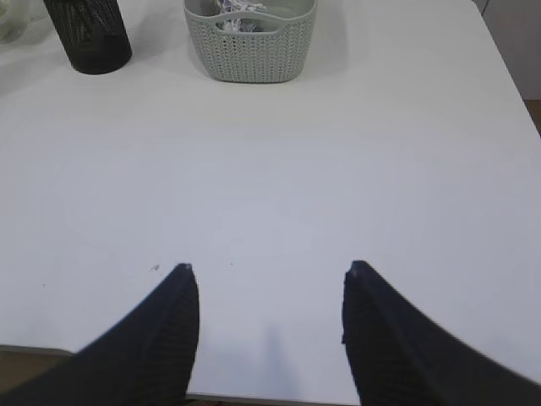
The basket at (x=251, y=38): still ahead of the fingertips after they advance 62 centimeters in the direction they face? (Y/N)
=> N
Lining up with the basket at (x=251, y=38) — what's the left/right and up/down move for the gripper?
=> Left: 1.1 centimeters, then up: 3.3 centimeters
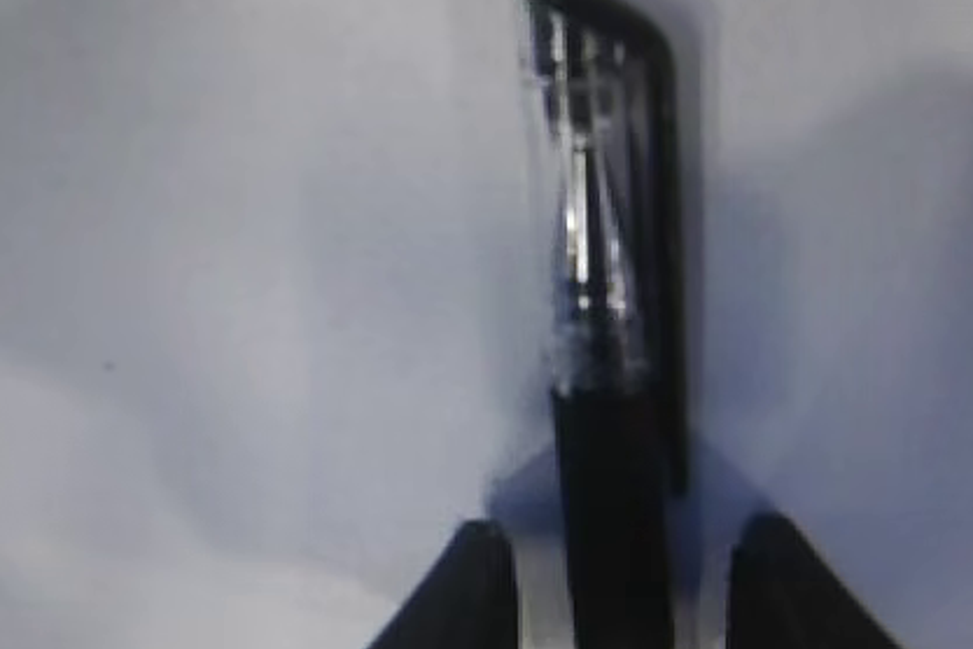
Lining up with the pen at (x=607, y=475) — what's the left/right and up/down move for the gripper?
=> Left: 0.1 centimeters, then up: 1.5 centimeters
